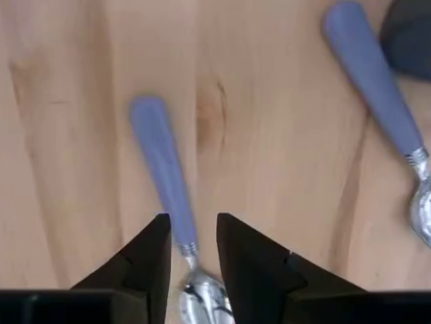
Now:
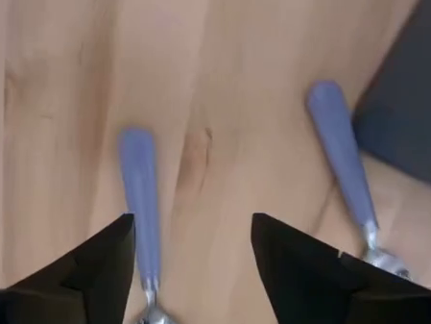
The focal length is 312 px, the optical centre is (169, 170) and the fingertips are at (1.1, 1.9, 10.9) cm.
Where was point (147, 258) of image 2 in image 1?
[182, 228]
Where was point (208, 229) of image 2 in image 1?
[238, 187]
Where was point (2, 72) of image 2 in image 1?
[7, 69]
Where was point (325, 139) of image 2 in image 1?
[351, 67]
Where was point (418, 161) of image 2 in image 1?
out of view
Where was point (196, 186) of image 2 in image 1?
[217, 145]
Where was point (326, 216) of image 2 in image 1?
[366, 149]
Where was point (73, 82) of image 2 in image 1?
[74, 64]
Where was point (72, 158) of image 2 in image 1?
[89, 139]
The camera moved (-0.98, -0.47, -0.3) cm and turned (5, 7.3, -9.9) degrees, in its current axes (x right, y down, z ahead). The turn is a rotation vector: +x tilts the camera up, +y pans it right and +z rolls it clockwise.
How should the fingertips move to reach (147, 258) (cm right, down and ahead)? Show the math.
Same point in image 1: (182, 228)
Lens distortion: small
With the camera's turn undone = (182, 228) rotated by (-5, -7.3, 9.9) degrees = (129, 255)
Shift in x = 129 - 147 = -18 px
Pixels from centre = 129 - 169 = -40 px
Depth = (focal length × move right - pixels from centre × move ahead) / shift = (312 × (-0.98) - (-40) × (-0.3)) / (-18) = (-305.76 - 12) / (-18) = -317.76 / (-18) = 17.7 cm
Right of the camera = (x - centre x) × depth / focal length = (147 - 169) × 17.7 / 312 = -1.2 cm
Down from the camera = (y - centre y) × depth / focal length = (258 - 170) × 17.7 / 312 = 5.0 cm
From the fingertips = (right, down, depth) - fingertips = (-1.2, 5.0, 17.7) - (1.1, 1.9, 10.9) = (-2.3, 3.1, 6.8) cm
Would closing now pinch that exact spot? no
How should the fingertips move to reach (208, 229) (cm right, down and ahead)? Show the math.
Same point in image 1: (238, 187)
Lens distortion: small
With the camera's turn undone = (238, 187) rotated by (-5, -7.3, 9.9) degrees = (192, 222)
Shift in x = 192 - 208 = -16 px
Pixels from centre = 192 - 169 = 23 px
Depth = (focal length × move right - pixels from centre × move ahead) / shift = (312 × (-0.98) - 23 × (-0.3)) / (-16) = (-305.76 - (-6.9)) / (-16) = -298.86 / (-16) = 18.7 cm
Right of the camera = (x - centre x) × depth / focal length = (208 - 169) × 18.7 / 312 = 2.3 cm
Down from the camera = (y - centre y) × depth / focal length = (229 - 170) × 18.7 / 312 = 3.5 cm
From the fingertips = (right, down, depth) - fingertips = (2.3, 3.5, 18.7) - (1.1, 1.9, 10.9) = (1.2, 1.6, 7.8) cm
Would closing now pinch that exact spot? no
